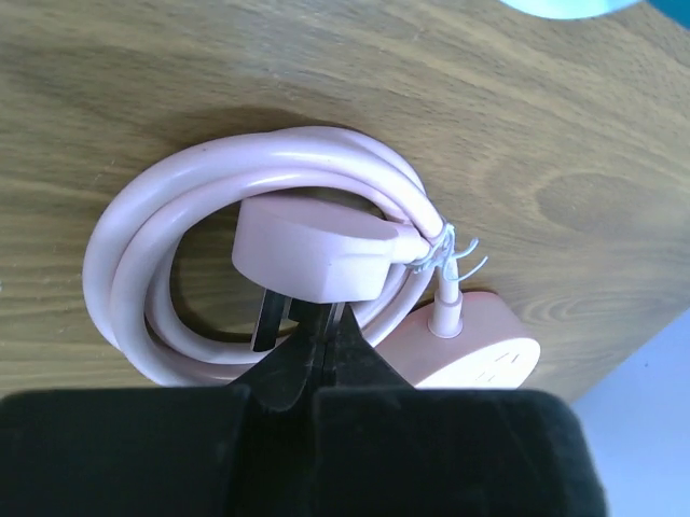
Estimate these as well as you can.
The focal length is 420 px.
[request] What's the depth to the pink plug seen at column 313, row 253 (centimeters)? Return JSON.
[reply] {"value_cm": 9.1}
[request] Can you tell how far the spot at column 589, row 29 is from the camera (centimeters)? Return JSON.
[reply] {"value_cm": 11.6}
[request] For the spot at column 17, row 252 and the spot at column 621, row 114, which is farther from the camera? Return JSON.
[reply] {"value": "spot at column 621, row 114"}
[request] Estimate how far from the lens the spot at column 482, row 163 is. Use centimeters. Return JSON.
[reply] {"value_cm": 13.5}
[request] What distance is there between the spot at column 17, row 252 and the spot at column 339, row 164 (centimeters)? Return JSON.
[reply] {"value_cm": 7.3}
